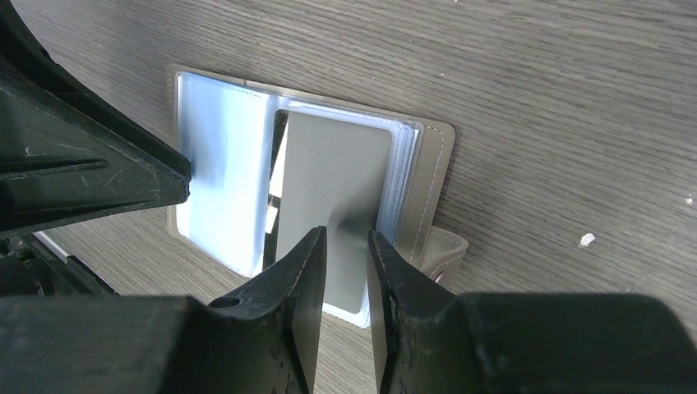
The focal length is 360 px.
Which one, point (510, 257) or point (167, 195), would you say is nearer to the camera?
point (510, 257)

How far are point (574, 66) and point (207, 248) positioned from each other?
195 mm

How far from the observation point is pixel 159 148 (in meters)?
0.18

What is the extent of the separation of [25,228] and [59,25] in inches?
7.12

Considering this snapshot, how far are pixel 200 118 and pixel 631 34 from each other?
0.600 feet

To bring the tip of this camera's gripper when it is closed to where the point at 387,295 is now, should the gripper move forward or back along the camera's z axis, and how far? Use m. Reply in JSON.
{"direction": "back", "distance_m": 0.068}

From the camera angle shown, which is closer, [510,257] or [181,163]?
[510,257]

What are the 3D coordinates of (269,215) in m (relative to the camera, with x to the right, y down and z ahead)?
(-0.040, 0.008, 0.176)

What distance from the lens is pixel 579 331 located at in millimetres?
32

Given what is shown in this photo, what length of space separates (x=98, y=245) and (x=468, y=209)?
28.4 cm

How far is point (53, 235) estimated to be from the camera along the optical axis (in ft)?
1.02

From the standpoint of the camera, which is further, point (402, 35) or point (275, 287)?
point (402, 35)

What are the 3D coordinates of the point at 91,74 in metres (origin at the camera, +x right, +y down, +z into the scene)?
(-0.175, -0.084, 0.238)

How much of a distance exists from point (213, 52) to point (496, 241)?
165mm

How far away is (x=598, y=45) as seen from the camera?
110 millimetres

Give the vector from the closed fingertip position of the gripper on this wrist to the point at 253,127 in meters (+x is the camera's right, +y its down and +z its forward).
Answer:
(-0.043, -0.051, 0.021)

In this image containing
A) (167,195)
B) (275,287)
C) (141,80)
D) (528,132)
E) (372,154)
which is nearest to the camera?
(275,287)

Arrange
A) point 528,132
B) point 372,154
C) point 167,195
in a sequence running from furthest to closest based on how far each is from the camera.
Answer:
point 167,195, point 372,154, point 528,132

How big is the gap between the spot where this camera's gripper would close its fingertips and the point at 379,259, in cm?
4.4

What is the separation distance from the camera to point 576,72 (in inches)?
4.50

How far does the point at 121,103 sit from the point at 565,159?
0.25m

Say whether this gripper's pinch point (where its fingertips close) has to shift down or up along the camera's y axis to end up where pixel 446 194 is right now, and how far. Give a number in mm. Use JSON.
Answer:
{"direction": "up", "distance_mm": 18}

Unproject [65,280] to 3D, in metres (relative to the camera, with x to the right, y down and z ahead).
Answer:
(-0.239, 0.069, 0.294)

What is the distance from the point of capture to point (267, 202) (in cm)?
17.5

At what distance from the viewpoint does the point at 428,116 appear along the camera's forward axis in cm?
13.9

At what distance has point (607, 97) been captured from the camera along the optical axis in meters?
0.11

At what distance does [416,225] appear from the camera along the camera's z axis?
14.5cm
